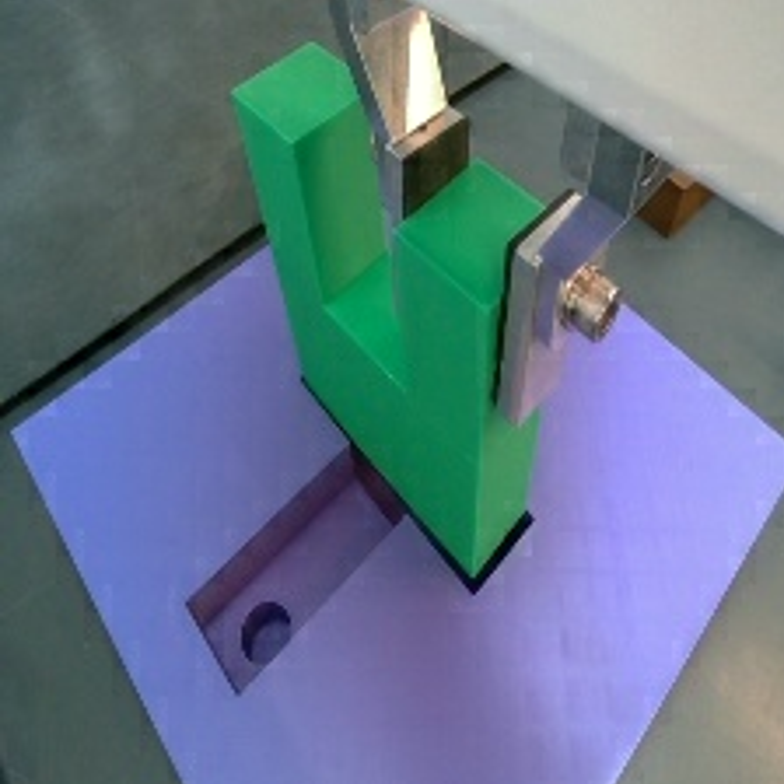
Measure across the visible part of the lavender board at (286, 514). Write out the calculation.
Physical size ≈ 24.3 cm
Edges: (72, 390), (647, 724)
Apparent size = √((647 - 72)² + (724 - 390)²) = 665 px
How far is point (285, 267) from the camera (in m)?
0.198
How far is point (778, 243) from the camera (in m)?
0.363
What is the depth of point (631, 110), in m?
0.068
